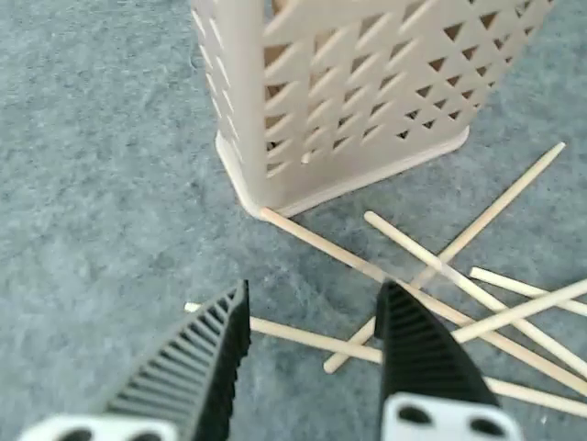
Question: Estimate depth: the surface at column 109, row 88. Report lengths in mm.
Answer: Approximately 248 mm.

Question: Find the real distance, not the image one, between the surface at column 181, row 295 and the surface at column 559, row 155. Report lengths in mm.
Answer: I get 212 mm.

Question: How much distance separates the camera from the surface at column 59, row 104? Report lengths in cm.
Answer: About 24.4 cm.

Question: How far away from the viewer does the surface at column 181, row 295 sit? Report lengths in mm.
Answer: Close to 196 mm.

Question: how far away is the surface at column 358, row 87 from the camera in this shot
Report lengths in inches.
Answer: I'd say 5.9 in.

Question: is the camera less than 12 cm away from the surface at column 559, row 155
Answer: no

